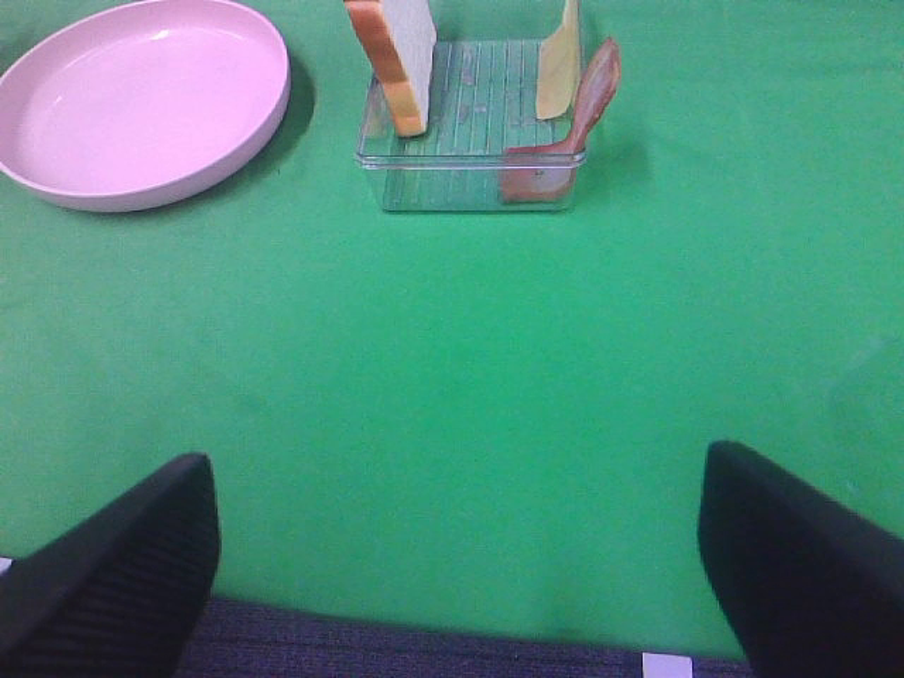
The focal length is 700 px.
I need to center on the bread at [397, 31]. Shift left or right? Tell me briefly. Confirmed: left.
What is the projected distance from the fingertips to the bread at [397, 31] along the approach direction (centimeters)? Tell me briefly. Roughly 35.5 centimeters ahead of the tips.
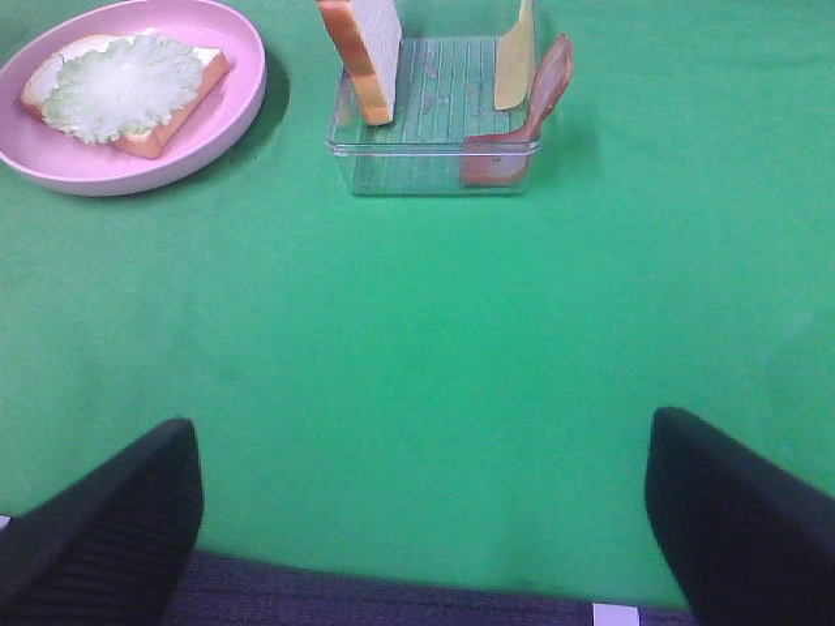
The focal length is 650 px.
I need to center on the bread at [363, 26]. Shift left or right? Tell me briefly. Confirmed: left.
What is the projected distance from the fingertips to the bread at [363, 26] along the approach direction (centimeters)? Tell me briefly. Roughly 35.1 centimeters ahead of the tips.
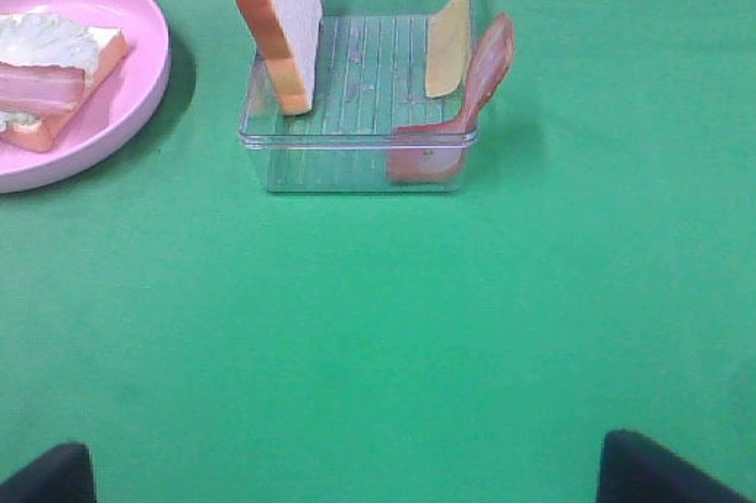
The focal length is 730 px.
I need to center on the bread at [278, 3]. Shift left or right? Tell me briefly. Confirmed: left.
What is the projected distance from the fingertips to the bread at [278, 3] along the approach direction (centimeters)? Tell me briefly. Roughly 35.0 centimeters ahead of the tips.
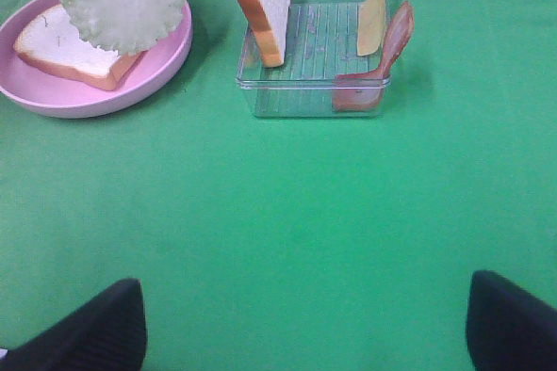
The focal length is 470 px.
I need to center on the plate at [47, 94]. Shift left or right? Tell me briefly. Confirmed: left.
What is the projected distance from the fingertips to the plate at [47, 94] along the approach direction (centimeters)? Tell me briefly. Roughly 37.3 centimeters ahead of the tips.
